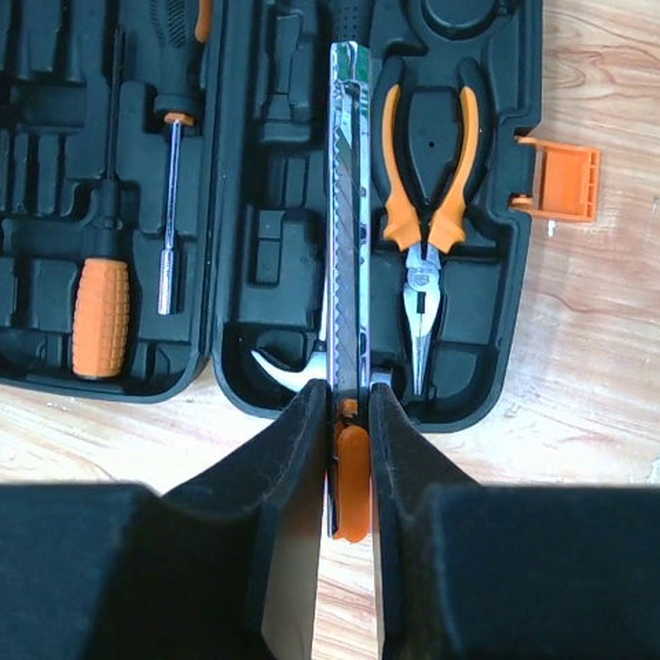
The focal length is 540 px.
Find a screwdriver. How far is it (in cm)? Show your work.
Location: (99, 333)
Endpoints: (96, 379), (125, 35)
Size in pixels = sqrt((125 - 96)^2 + (379 - 35)^2) = 345 px
Real size ≈ 18.3 cm
Depth = focal length * real size / size in pixels = 540 * 18.3 / 345 = 28.6 cm
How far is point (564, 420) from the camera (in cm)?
27.7
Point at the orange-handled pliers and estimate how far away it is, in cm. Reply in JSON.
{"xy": [402, 219], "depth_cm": 25.6}
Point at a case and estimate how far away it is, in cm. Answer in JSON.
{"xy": [33, 76], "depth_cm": 29.1}
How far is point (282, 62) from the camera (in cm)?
27.0
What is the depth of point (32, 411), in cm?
31.8
